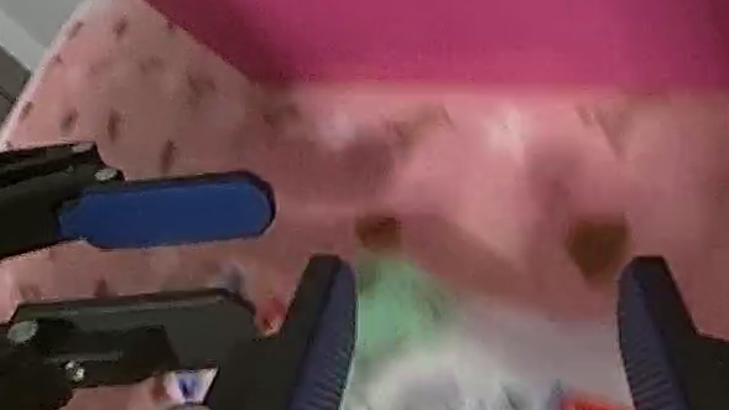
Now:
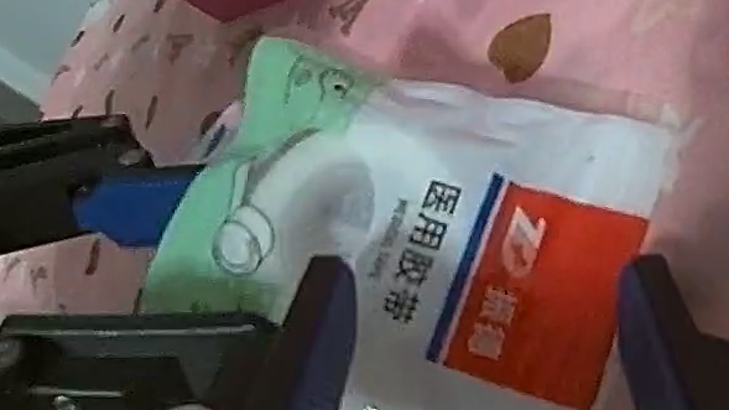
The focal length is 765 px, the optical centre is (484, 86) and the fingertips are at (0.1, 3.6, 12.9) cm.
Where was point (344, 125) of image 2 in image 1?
[427, 322]
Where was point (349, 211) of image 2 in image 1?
[431, 404]
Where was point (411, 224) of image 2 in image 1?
out of view
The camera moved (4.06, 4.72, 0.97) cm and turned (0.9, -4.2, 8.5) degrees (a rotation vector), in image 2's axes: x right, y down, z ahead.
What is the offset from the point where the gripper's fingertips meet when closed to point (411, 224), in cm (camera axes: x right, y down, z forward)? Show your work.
In image 1: out of view, so can't triangulate
Depth by eye ≈ 13.4 cm
Right of the camera = (x - centre x) × depth / focal length = (411 - 484) × 13.4 / 765 = -1.3 cm
Down from the camera = (y - centre y) × depth / focal length = (224 - 86) × 13.4 / 765 = 2.4 cm
Offset = (right, down, depth) - fingertips = (-1.3, 2.4, 13.4) - (0.1, 3.6, 12.9) = (-1.4, -1.2, 0.5) cm
If I closed now, would that point be between the fingertips? maybe
